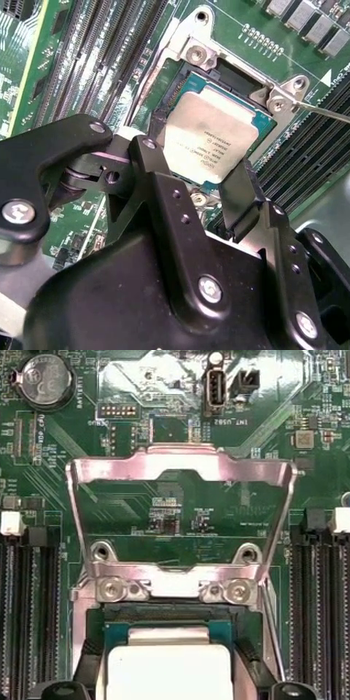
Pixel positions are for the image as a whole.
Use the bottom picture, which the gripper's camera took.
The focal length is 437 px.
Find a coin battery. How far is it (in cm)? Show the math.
Pixel: (46, 379)
Endpoints: (25, 361), (66, 402)
Size in the image = sqrt((66 - 25)^2 + (402 - 361)^2) = 58 px
Physical size: about 2.3 cm
Depth = focal length * physical size / size in the image = 437 * 2.3 / 58 = 17.3 cm
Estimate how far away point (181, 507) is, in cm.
16.7
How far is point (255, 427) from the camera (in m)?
0.17
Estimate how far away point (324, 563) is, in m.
0.16
